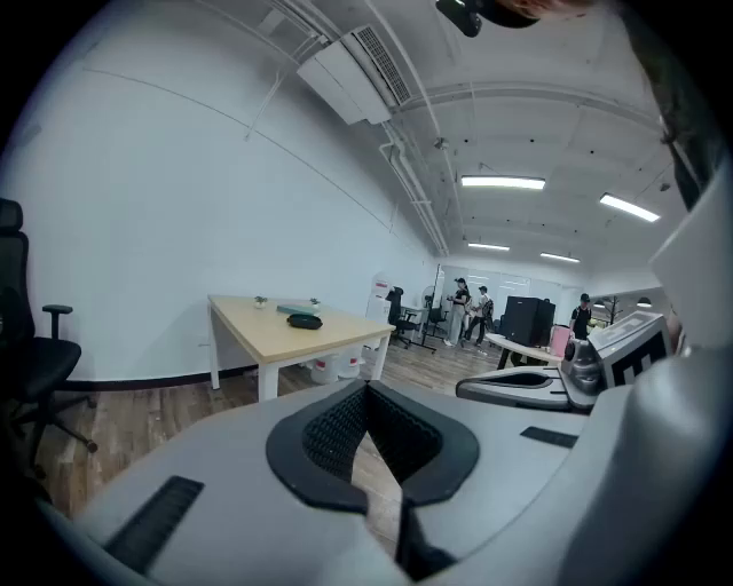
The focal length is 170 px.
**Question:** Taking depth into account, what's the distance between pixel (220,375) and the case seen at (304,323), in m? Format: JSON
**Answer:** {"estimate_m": 1.17}

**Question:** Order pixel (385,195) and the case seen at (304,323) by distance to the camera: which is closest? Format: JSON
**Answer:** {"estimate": "case seen at (304,323)"}

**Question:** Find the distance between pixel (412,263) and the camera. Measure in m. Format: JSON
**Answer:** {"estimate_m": 4.42}

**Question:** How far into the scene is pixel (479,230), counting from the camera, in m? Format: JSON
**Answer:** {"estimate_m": 5.05}

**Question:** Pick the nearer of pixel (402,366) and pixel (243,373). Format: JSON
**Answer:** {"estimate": "pixel (243,373)"}

